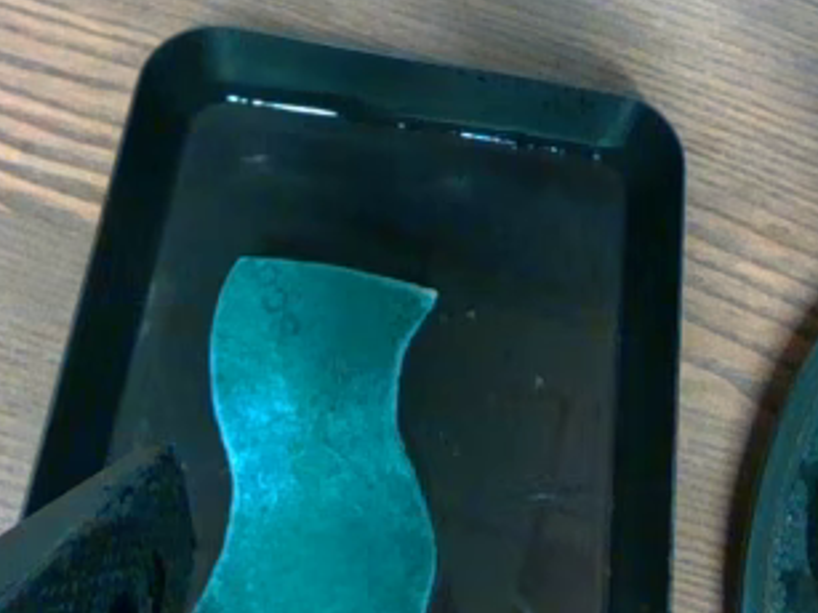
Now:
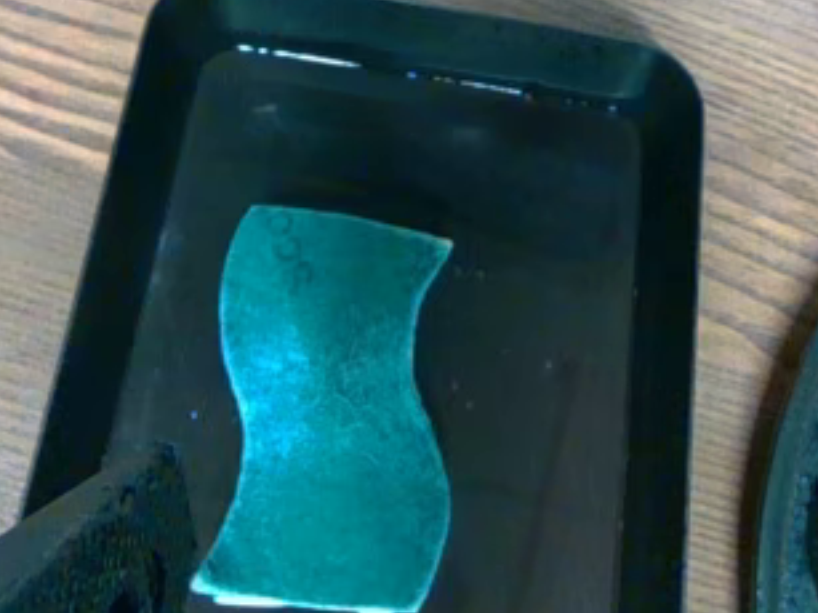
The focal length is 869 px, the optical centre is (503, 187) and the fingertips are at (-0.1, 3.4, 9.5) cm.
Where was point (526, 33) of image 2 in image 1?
[512, 85]
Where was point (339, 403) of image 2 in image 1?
[325, 454]
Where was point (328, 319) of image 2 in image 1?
[315, 370]
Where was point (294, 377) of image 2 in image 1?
[281, 427]
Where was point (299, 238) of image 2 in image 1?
[286, 290]
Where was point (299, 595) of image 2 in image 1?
out of view
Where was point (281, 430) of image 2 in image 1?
[268, 481]
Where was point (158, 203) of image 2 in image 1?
[148, 254]
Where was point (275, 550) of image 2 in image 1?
[262, 603]
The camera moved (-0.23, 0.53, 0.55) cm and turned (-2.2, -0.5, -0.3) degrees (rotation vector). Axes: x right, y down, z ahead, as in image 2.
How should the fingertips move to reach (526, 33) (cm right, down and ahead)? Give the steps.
Same point in image 1: (512, 85)
Lens distortion: small
Without the rotation = (512, 85) rotated by (2.2, 0.5, 0.3) degrees = (520, 51)
Shift in y = 51 - 33 = 18 px
Pixels from centre = 51 - 187 = -136 px
Depth = (focal length * move down - pixels from centre * move ahead) / shift = (869 * 0.53 - (-136) * 0.55) / 18 = (460.57 - (-74.8)) / 18 = 535.37 / 18 = 29.7 cm
Right of the camera = (x - centre x) * depth / focal length = (526 - 503) * 29.7 / 869 = 0.8 cm
Down from the camera = (y - centre y) * depth / focal length = (33 - 187) * 29.7 / 869 = -5.3 cm
Offset = (right, down, depth) - fingertips = (0.8, -5.3, 29.7) - (-0.1, 3.4, 9.5) = (0.9, -8.7, 20.2) cm
Between the fingers? no
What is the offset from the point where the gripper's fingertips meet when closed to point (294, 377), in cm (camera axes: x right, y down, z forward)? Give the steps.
Same point in image 1: (281, 427)
Lens distortion: small
Without the rotation = (281, 427) rotated by (2.2, 0.5, 0.3) degrees = (290, 390)
Shift in y = 390 - 377 = 13 px
Pixels from centre = 390 - 187 = 203 px
Depth = (focal length * move down - pixels from centre * move ahead) / shift = (869 * 0.53 - 203 * 0.55) / 13 = (460.57 - 111.65) / 13 = 348.92 / 13 = 26.8 cm
Right of the camera = (x - centre x) * depth / focal length = (294 - 503) * 26.8 / 869 = -6.4 cm
Down from the camera = (y - centre y) * depth / focal length = (377 - 187) * 26.8 / 869 = 5.9 cm
Offset = (right, down, depth) - fingertips = (-6.4, 5.9, 26.8) - (-0.1, 3.4, 9.5) = (-6.3, 2.5, 17.3) cm
Between the fingers? no
